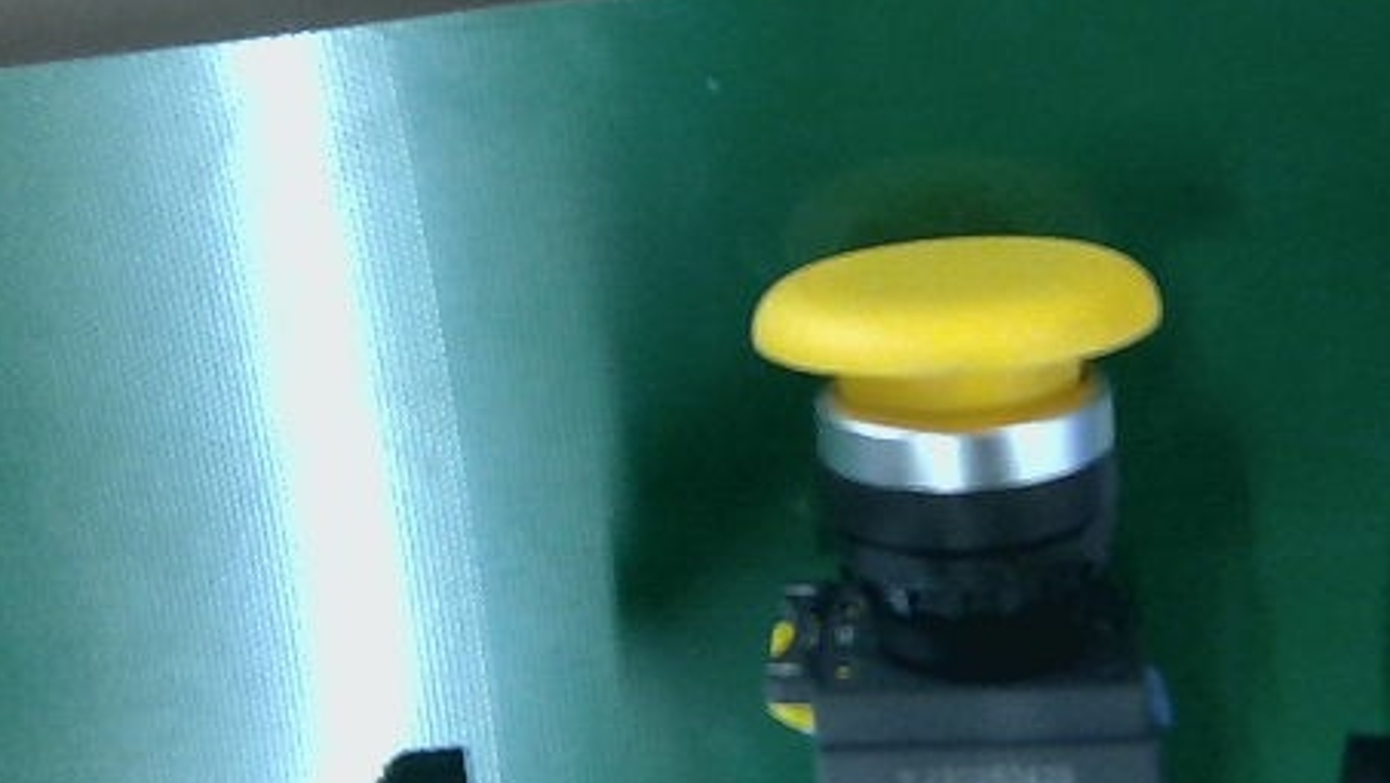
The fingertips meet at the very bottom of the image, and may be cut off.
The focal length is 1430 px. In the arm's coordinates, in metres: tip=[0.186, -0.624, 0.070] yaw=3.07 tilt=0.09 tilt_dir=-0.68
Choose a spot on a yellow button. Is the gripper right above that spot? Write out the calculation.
Yellow button: pixel (974, 323)
Going straight down, the gripper lands at: (896, 775)
Offset right in the image ~ 0.009 m
Offset up in the image ~ 0.053 m
Image right, in the arm's axes = (cos(yaw), sin(yaw)) = (cos(3.07), sin(3.07)) = (-0.997, 0.072)
Image up, in the arm's axes = (-sin(yaw), cos(yaw)) = (-0.072, -0.997)
Move = offset right * image right + offset up * image up = 0.009 * (-0.997, 0.072) + 0.053 * (-0.072, -0.997) = (-0.013, -0.052) m
New position = tip + move = (0.186, -0.624) + (-0.013, -0.052) = (0.173, -0.676) m
Length of the move = sqrt((-0.013)**2 + (-0.052)**2) = 0.054 m
Lined up (within 0.02 m)? 0.054 >= 0.02, so no
